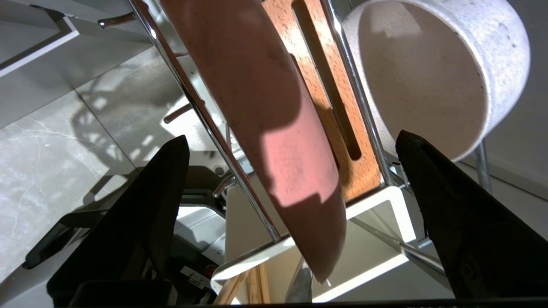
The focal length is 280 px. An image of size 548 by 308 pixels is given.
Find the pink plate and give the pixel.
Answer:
(274,128)

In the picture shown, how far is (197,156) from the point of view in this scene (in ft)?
2.44

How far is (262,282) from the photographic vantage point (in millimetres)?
257

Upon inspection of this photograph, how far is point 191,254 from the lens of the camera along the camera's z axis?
608 millimetres

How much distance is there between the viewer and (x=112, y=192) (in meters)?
0.76
